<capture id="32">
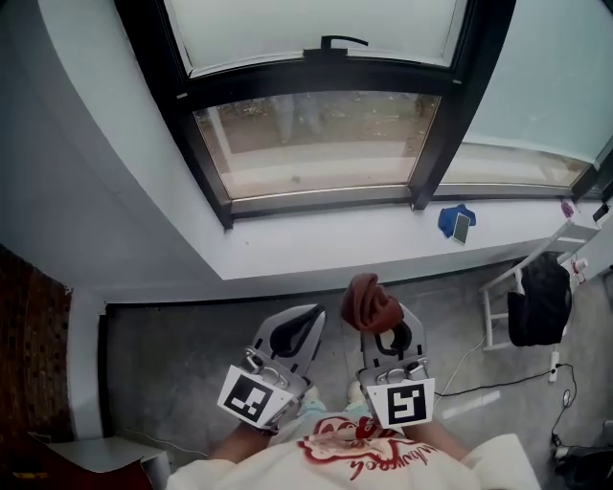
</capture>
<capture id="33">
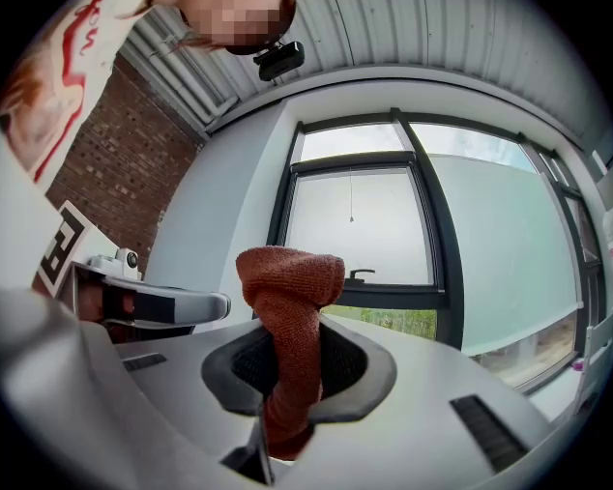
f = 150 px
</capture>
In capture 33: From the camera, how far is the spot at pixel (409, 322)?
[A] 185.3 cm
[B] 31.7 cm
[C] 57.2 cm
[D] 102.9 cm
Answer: C
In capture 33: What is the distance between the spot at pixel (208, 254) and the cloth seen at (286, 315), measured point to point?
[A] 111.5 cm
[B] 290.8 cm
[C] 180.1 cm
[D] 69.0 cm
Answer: D
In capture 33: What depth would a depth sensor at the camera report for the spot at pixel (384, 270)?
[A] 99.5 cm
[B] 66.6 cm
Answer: B
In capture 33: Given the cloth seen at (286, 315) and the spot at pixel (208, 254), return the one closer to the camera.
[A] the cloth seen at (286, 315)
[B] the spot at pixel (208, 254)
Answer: A
